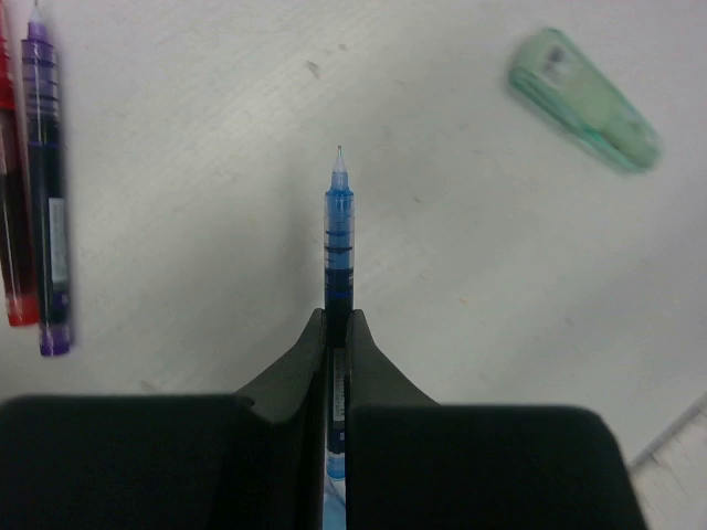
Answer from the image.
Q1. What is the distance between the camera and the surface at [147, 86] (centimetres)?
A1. 15

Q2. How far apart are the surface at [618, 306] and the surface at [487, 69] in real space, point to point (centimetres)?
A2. 13

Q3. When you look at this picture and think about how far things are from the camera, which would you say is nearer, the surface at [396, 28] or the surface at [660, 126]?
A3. surface at [396, 28]

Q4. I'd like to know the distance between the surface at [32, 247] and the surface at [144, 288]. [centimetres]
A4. 4

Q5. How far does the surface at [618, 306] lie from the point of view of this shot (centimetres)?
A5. 20

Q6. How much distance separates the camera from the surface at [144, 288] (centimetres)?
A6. 16

